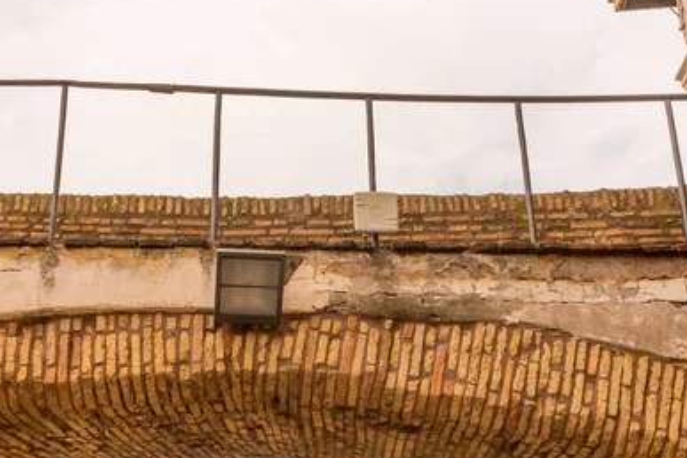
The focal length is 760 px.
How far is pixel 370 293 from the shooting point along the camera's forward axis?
4293 mm

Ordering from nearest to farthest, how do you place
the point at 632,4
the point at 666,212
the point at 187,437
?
the point at 187,437 → the point at 666,212 → the point at 632,4

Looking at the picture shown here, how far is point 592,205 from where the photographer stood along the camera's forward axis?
7.12 m

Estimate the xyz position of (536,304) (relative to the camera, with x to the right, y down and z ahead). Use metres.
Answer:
(1.07, 0.42, 4.33)

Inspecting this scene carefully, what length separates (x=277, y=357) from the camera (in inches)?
162

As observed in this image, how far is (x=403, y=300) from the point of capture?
4.29 meters

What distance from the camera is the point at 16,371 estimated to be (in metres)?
3.91

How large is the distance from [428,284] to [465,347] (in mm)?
410

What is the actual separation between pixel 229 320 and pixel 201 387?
430 millimetres

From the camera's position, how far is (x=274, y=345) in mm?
4125

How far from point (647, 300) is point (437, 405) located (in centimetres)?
132

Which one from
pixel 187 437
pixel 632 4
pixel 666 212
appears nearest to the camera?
pixel 187 437

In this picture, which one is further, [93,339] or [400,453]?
[400,453]

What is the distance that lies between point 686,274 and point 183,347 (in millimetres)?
2848

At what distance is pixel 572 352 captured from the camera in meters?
4.19

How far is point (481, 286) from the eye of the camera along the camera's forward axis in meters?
4.35

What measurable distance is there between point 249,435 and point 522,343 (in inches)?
80.3

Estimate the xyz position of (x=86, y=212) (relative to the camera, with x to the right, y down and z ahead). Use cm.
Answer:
(-246, -16, 709)

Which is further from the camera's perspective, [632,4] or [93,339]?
[632,4]

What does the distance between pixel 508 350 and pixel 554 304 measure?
39cm

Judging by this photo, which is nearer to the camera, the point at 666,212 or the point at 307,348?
the point at 307,348

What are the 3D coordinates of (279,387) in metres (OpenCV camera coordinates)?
(-0.36, 0.88, 4.17)

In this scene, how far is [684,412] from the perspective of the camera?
4081mm
